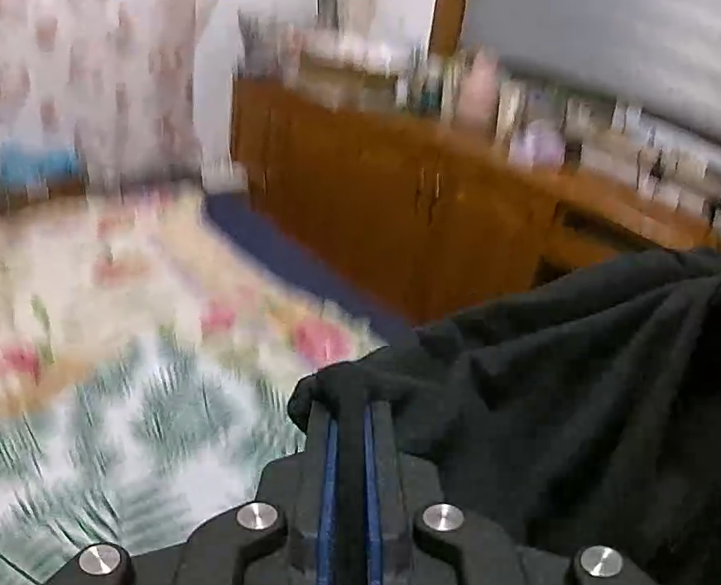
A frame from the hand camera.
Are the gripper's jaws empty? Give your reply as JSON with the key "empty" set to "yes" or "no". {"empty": "no"}
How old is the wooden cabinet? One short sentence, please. The photo can't tell me how old the cabinet is.
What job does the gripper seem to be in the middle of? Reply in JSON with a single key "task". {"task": "picking up or moving a piece of dark cloth, perhaps to fold it or lay it out"}
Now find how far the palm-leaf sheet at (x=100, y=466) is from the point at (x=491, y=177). Roughly 1.13m.
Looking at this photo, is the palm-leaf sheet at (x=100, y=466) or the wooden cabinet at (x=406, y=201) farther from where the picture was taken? The farther one is the wooden cabinet.
